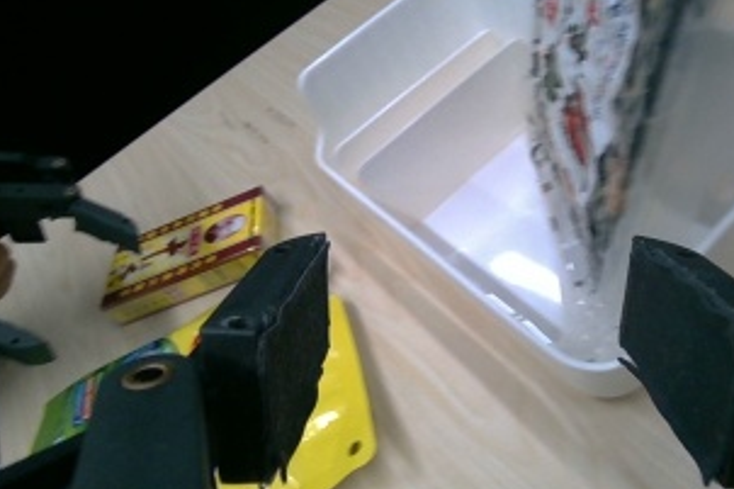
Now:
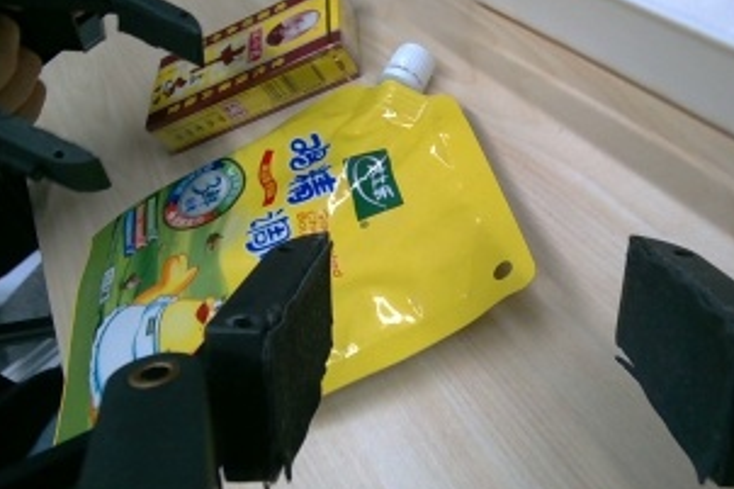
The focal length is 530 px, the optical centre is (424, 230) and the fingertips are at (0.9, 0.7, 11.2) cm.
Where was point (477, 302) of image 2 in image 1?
[336, 473]
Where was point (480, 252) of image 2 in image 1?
[341, 432]
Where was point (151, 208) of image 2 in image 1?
[100, 382]
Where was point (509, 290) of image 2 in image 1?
[356, 465]
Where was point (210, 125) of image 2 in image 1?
[154, 304]
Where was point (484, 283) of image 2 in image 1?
[341, 458]
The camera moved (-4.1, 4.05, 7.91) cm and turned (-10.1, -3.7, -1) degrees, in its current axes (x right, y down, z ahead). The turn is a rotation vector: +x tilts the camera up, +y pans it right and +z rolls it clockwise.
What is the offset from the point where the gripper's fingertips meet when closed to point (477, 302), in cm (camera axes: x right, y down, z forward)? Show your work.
Same point in image 1: (336, 473)
Lens distortion: small
Without the rotation = (336, 473) rotated by (10.1, 3.7, 1) degrees = (372, 365)
Disparity in x = 372 - 477 = -105 px
Pixels from centre = 372 - 424 = -52 px
Depth = (focal length × move right - pixels from centre × move ahead) / disparity = (530 × (-4.1) - (-52) × 7.91) / (-105) = (-2173 - (-411.32)) / (-105) = -1761.68 / (-105) = 16.8 cm
Right of the camera = (x - centre x) × depth / focal length = (477 - 424) × 16.8 / 530 = 1.7 cm
Down from the camera = (y - centre y) × depth / focal length = (302 - 230) × 16.8 / 530 = 2.3 cm
From the fingertips = (right, down, depth) - fingertips = (1.7, 2.3, 16.8) - (0.9, 0.7, 11.2) = (0.8, 1.6, 5.6) cm
Between the fingers? no
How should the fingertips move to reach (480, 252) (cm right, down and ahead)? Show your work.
Same point in image 1: (341, 432)
Lens distortion: small
Without the rotation = (341, 432) rotated by (10.1, 3.7, 1) degrees = (376, 329)
Disparity in x = 376 - 480 = -104 px
Pixels from centre = 376 - 424 = -48 px
Depth = (focal length × move right - pixels from centre × move ahead) / disparity = (530 × (-4.1) - (-48) × 7.91) / (-104) = (-2173 - (-379.68)) / (-104) = -1793.32 / (-104) = 17.2 cm
Right of the camera = (x - centre x) × depth / focal length = (480 - 424) × 17.2 / 530 = 1.8 cm
Down from the camera = (y - centre y) × depth / focal length = (252 - 230) × 17.2 / 530 = 0.7 cm
From the fingertips = (right, down, depth) - fingertips = (1.8, 0.7, 17.2) - (0.9, 0.7, 11.2) = (0.9, 0.0, 6.0) cm
Between the fingers? no
